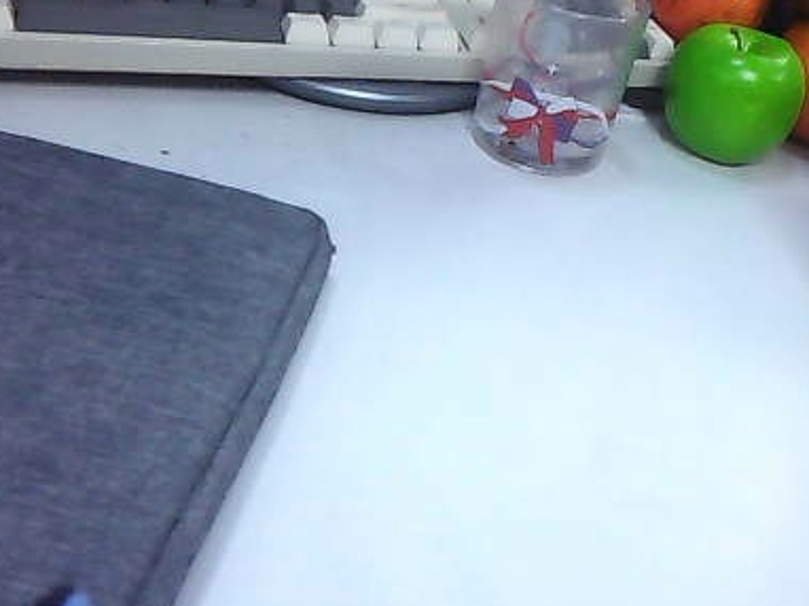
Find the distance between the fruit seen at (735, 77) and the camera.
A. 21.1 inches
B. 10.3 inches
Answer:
A
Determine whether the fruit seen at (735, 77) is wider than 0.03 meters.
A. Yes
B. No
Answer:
A
